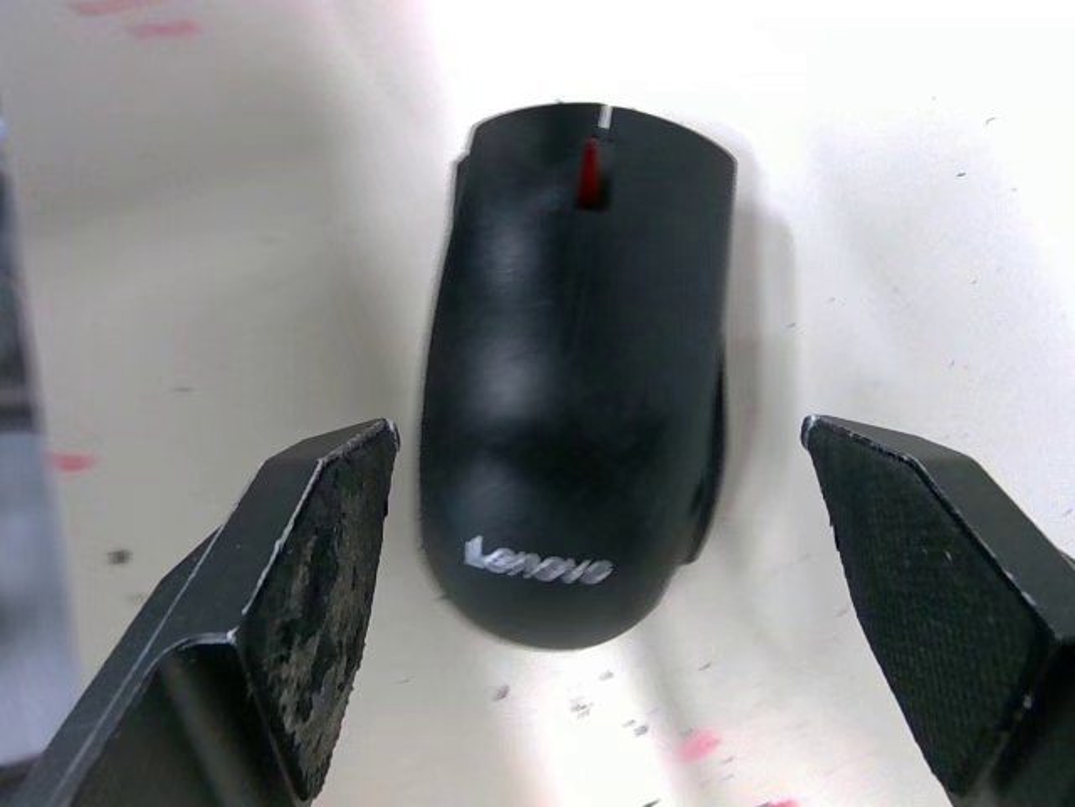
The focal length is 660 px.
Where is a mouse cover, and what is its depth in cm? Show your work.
Position in the image: (575, 362)
Opposite edges: (559, 649), (593, 103)
Span in pixels = sqrt((593 - 559)^2 + (649 - 103)^2) = 547 px
Actual span ≈ 10.7 cm
Depth = focal length * actual span / span in pixels = 660 * 10.7 / 547 = 12.9 cm
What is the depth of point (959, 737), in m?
0.066
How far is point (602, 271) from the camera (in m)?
0.124
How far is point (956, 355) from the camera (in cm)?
15.0
